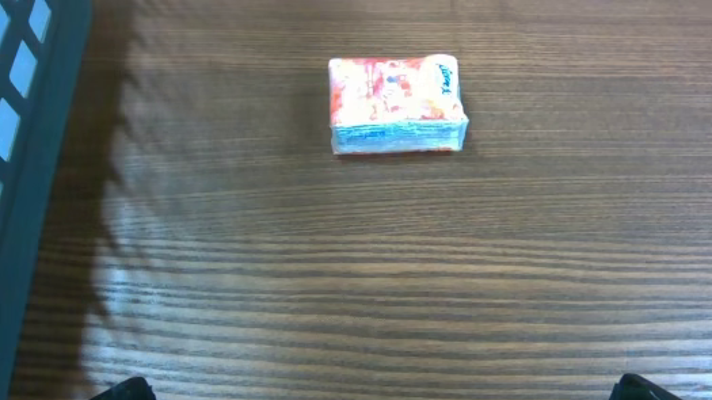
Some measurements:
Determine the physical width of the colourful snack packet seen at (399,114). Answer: 69 millimeters
